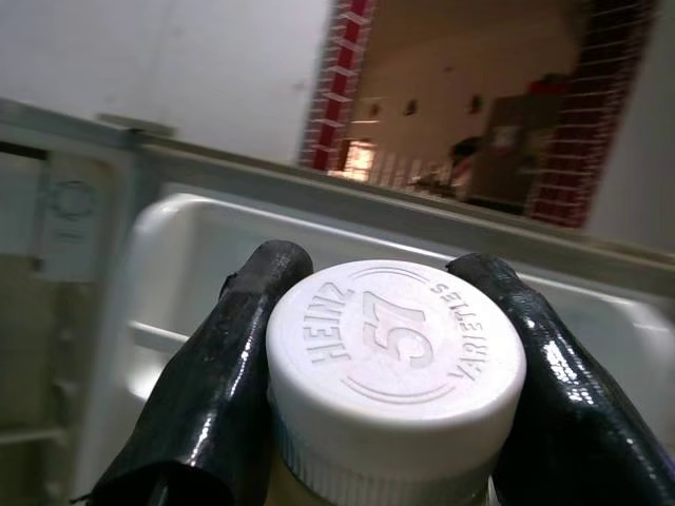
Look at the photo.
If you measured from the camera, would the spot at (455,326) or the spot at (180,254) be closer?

The spot at (455,326).

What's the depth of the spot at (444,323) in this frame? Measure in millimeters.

Approx. 65 millimetres.

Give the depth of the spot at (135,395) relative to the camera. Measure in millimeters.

Approx. 267 millimetres.

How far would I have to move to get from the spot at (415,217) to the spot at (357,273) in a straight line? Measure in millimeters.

Approx. 248 millimetres.

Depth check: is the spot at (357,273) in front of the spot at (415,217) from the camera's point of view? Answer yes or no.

Yes.

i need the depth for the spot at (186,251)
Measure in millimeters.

Approx. 287 millimetres.

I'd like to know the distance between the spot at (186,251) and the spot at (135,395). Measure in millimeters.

Approx. 96 millimetres.

